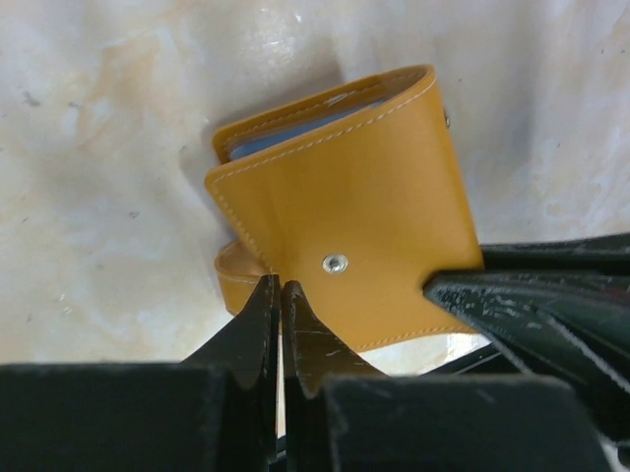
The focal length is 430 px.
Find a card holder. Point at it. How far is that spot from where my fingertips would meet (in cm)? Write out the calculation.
Where the fingertips would meet: pixel (279, 291), depth ≈ 14.9 cm
Card holder: pixel (341, 199), depth ≈ 13.4 cm
Ahead = object depth - fingertip depth = 13.4 - 14.9 = -1.5 cm
Right of the fingertips ≈ 1.9 cm
Down from the fingertips ≈ -3.1 cm
Straight-line distance = √(ahead² + right² + down²) = √((-1.5)² + 1.9² + (-3.1)²) = 3.9 cm
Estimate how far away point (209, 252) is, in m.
0.16
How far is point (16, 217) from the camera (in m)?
0.14
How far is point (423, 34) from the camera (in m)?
0.16
